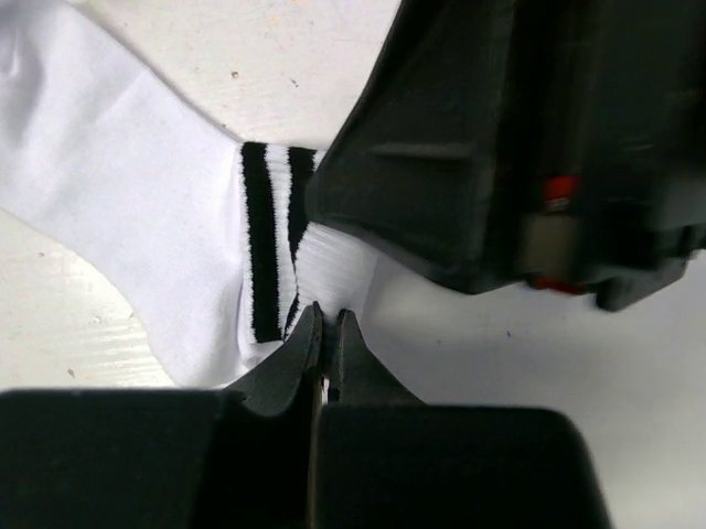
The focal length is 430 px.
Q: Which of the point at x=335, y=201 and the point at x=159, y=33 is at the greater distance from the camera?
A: The point at x=159, y=33
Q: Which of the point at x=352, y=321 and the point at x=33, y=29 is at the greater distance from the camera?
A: The point at x=33, y=29
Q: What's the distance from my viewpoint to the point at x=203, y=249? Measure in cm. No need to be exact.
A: 18 cm
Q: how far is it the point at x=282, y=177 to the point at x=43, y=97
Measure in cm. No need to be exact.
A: 11 cm
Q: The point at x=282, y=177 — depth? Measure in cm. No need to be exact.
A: 18 cm
